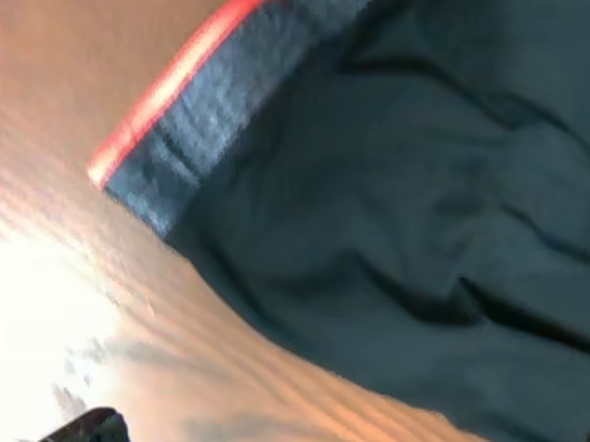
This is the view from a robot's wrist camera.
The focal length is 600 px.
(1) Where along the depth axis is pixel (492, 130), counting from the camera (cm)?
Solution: Looks like 35.1cm.
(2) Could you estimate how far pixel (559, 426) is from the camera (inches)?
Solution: Pixel (559, 426) sits about 14.9in away.
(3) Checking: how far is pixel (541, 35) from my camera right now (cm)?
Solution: Approximately 35.4cm.
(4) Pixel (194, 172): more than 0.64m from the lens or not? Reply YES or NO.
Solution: NO
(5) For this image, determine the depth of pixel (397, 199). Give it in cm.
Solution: That's 34.1cm.
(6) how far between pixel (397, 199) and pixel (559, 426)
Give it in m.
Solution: 0.194m or so.
